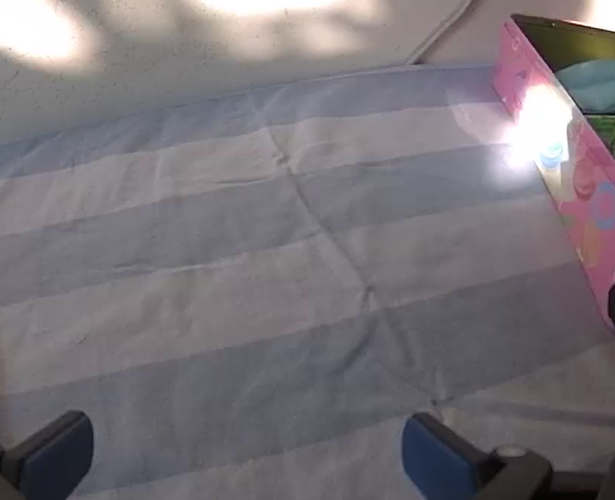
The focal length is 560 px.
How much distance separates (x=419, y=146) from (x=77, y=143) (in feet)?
0.841

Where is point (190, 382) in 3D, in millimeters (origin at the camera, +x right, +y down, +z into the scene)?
(-57, 65, 264)

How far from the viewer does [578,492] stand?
8.3 centimetres

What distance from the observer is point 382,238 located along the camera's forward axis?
0.338 metres

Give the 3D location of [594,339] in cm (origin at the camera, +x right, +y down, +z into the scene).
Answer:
(16.8, 4.9, 29.3)

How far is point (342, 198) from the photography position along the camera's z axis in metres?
0.362

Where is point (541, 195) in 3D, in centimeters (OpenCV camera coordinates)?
(16.9, -4.1, 37.8)

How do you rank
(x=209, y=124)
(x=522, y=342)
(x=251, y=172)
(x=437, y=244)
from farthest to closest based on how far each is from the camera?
(x=209, y=124), (x=251, y=172), (x=437, y=244), (x=522, y=342)

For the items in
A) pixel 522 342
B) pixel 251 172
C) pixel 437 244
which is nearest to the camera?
pixel 522 342

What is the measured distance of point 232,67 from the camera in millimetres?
440

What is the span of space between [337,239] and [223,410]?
0.420ft

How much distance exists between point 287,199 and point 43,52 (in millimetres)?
215

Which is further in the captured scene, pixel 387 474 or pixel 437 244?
pixel 437 244

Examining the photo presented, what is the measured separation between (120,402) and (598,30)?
1.676 feet

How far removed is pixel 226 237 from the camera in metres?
0.332

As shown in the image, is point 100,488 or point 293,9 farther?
point 293,9

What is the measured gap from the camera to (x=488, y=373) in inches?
10.88

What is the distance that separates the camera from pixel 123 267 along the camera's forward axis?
0.312 m

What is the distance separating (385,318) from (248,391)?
3.31 inches

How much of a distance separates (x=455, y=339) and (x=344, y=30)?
289mm

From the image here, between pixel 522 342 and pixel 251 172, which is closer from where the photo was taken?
pixel 522 342

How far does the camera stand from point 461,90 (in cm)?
47.4

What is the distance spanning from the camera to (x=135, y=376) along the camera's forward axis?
0.264m
